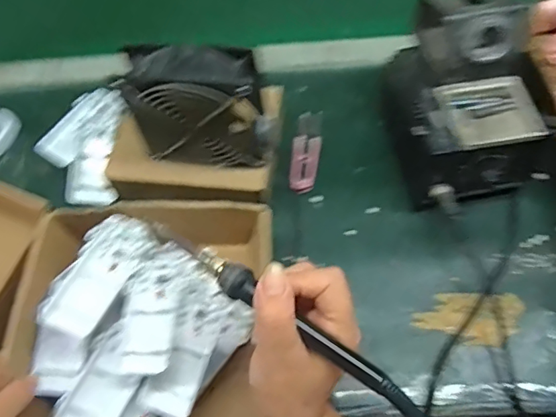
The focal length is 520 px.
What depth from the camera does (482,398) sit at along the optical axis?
452mm

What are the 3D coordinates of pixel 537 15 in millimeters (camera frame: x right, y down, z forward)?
(289, -214, 597)

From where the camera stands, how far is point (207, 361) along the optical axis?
0.410 metres

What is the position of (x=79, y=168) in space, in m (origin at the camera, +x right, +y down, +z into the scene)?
(-0.212, -0.042, 0.560)

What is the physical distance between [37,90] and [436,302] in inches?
20.08

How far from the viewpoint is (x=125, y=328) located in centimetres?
42.1

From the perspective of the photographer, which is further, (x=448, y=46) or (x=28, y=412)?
(x=448, y=46)

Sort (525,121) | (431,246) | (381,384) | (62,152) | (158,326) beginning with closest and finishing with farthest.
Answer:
1. (381,384)
2. (158,326)
3. (525,121)
4. (431,246)
5. (62,152)

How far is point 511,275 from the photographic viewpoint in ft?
1.643

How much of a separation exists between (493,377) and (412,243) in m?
0.142

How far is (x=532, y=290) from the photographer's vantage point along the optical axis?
493 mm

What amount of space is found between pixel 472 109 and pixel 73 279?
14.96 inches

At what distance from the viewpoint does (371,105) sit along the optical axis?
0.601 metres

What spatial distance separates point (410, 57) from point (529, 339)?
293 millimetres

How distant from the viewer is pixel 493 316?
472 millimetres

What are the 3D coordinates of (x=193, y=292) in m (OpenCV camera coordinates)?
(-0.072, 0.072, 0.443)

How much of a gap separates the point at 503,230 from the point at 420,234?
83 millimetres

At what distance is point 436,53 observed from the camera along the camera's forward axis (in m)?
0.505

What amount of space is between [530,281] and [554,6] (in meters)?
0.317

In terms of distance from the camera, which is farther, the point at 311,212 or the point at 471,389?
the point at 311,212

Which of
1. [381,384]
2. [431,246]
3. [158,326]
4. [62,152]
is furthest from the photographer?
[62,152]

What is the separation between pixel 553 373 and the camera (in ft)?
1.503

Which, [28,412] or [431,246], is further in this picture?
[431,246]
